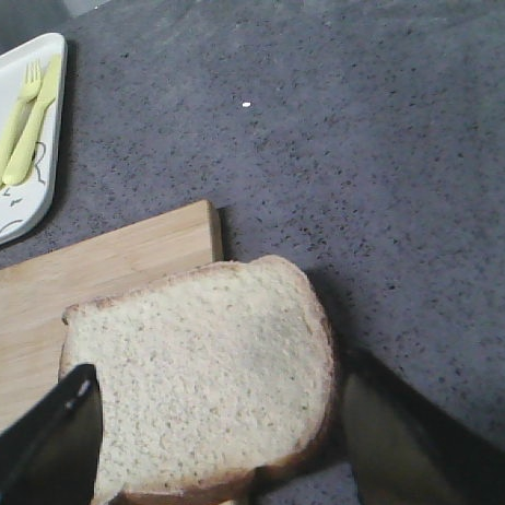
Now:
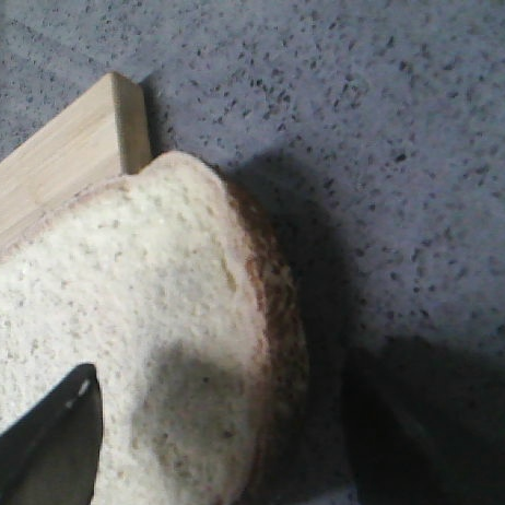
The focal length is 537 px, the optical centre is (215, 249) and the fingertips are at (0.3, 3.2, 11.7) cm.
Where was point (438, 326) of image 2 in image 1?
[408, 375]
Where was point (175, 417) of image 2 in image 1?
[269, 398]
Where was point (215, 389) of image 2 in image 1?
[297, 384]
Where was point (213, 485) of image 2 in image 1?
[295, 434]
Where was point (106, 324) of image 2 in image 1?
[217, 345]
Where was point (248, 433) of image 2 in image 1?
[320, 406]
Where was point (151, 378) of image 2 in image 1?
[252, 377]
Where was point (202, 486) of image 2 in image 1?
[287, 435]
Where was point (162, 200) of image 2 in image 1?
[263, 280]
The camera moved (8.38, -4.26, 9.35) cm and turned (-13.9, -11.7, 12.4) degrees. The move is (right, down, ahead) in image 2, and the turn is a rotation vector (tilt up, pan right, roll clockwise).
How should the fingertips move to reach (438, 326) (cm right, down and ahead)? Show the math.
Match in image 1: (408, 375)
Lens distortion: small
Corrected for the turn = (408, 375) rotated by (13.9, 11.7, -12.4) degrees = (549, 189)
Shift in y = 189 - 326 = -137 px
Pixels from centre = 189 - 249 = -60 px
Depth = (focal length · move down - pixels from centre · move ahead) / shift = (537 · (-4.26) - (-60) · 9.35) / (-137) = (-2287.62 - (-561)) / (-137) = -1726.62 / (-137) = 12.6 cm
Right of the camera = (x - centre x) · depth / focal length = (438 - 215) · 12.6 / 537 = 5.2 cm
Down from the camera = (y - centre y) · depth / focal length = (326 - 249) · 12.6 / 537 = 1.8 cm
From the fingertips = (right, down, depth) - fingertips = (5.2, 1.8, 12.6) - (0.3, 3.2, 11.7) = (4.9, -1.4, 0.9) cm
Between the fingers? maybe
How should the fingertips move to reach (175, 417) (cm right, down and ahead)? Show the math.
Match in image 1: (269, 398)
Lens distortion: small
Corrected for the turn = (269, 398) rotated by (13.9, 11.7, -12.4) degrees = (397, 241)
Shift in x = 397 - 175 = 222 px
Pixels from centre = 397 - 215 = 182 px
Depth = (focal length · move right - pixels from centre · move ahead) / shift = (537 · 8.38 - 182 · 9.35) / 222 = (4500.06 - 1701.7) / 222 = 2798.36 / 222 = 12.6 cm
Right of the camera = (x - centre x) · depth / focal length = (175 - 215) · 12.6 / 537 = -0.9 cm
Down from the camera = (y - centre y) · depth / focal length = (417 - 249) · 12.6 / 537 = 3.9 cm
From the fingertips = (right, down, depth) - fingertips = (-0.9, 3.9, 12.6) - (0.3, 3.2, 11.7) = (-1.2, 0.7, 0.9) cm
Between the fingers? maybe
